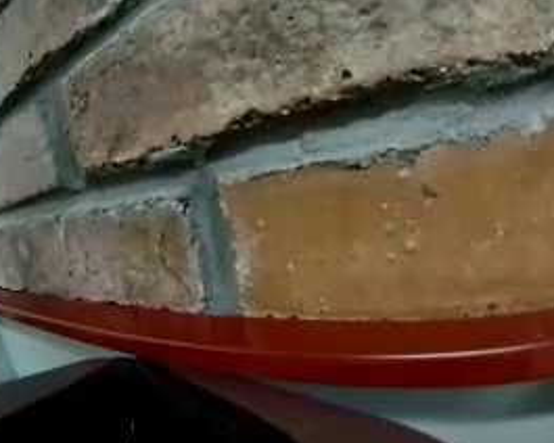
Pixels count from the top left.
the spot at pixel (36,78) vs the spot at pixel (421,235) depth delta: 1.0 in
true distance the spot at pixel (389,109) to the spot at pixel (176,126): 2.5 in
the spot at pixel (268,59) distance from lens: 3.4 in
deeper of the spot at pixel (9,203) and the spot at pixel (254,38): the spot at pixel (9,203)
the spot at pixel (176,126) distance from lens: 3.9 in
